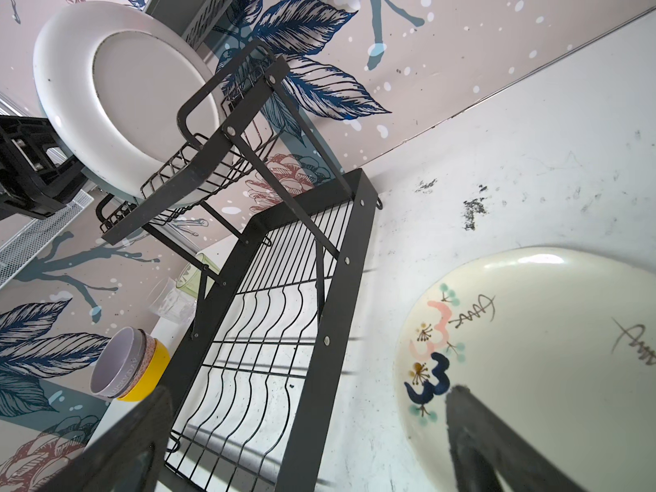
- pixel <535, 421> z distance from camera: 20cm
- pixel <430, 217> z distance from camera: 38cm
- pixel <395, 294> z distance from camera: 34cm
- pixel <502, 272> z distance from camera: 26cm
- pixel <486, 391> z distance from camera: 23cm
- pixel <474, 272> z distance from camera: 28cm
- pixel <430, 217> distance from pixel <30, 205>: 43cm
